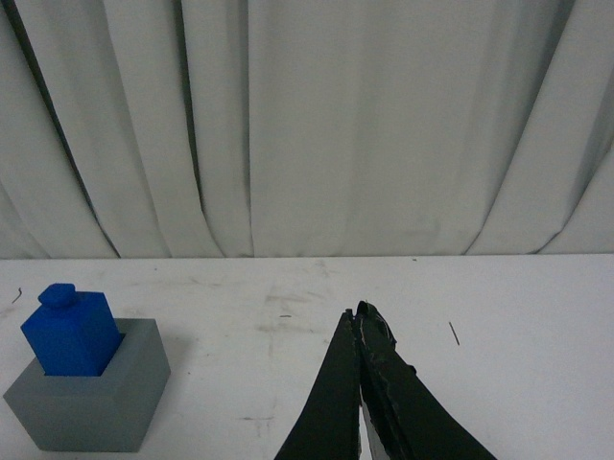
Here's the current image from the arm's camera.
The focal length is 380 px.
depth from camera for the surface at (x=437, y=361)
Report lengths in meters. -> 0.426 meters.
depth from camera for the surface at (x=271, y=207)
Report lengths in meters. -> 0.539 meters.
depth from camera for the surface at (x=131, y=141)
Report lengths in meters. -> 0.483 meters.
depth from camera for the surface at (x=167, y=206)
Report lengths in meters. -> 0.529 meters.
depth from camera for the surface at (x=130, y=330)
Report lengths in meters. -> 0.363 meters.
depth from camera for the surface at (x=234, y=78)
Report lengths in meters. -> 0.432 meters.
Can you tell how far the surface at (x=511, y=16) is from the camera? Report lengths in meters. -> 0.401 meters.
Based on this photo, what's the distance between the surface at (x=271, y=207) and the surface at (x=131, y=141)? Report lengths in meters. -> 0.198 meters.
